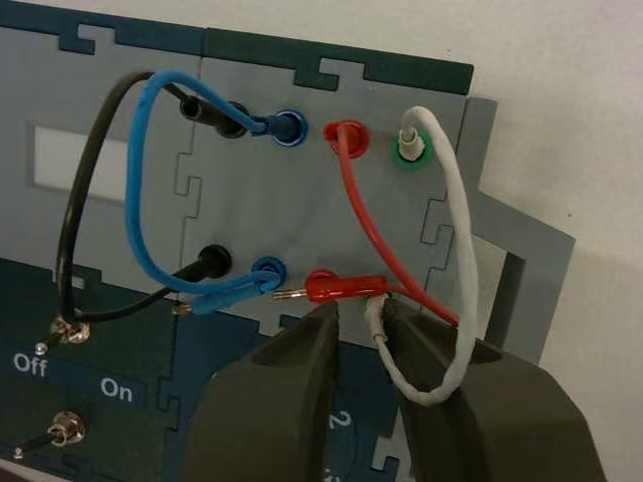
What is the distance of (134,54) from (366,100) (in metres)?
0.092

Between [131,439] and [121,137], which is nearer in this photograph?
[121,137]

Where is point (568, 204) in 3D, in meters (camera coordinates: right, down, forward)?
(0.130, -0.019, 0.220)

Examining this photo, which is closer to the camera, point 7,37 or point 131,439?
point 7,37

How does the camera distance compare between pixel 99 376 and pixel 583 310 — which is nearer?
pixel 99 376

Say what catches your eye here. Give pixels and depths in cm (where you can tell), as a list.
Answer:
- dark red wire (366, 222)
- loose red plug (340, 287): 15.4 cm
- white wire (465, 242)

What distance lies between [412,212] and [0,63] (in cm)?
17.7

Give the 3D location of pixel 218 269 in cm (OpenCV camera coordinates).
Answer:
(-4.0, 1.1, 16.8)

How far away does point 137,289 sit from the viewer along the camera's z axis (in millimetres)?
184

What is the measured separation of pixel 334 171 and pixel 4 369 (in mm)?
186

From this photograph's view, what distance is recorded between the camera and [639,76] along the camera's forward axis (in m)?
0.202

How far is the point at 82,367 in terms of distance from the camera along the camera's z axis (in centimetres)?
19.8

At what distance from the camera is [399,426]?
0.555ft

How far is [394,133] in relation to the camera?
150 millimetres

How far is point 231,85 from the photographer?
159 mm

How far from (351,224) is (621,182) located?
15.4cm

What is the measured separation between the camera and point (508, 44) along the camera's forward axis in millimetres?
212

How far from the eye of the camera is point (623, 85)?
204 mm
